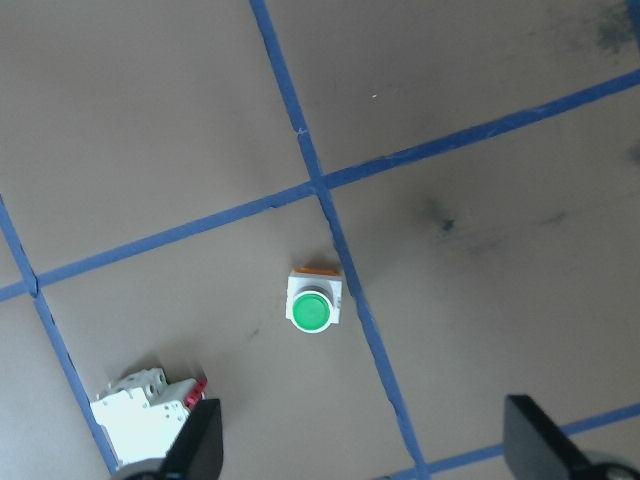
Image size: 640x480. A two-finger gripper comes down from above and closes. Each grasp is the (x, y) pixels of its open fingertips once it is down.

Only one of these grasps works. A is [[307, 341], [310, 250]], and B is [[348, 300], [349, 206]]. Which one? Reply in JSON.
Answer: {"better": "A", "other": "slips"}

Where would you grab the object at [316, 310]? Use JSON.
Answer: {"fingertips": [[271, 291], [357, 301]]}

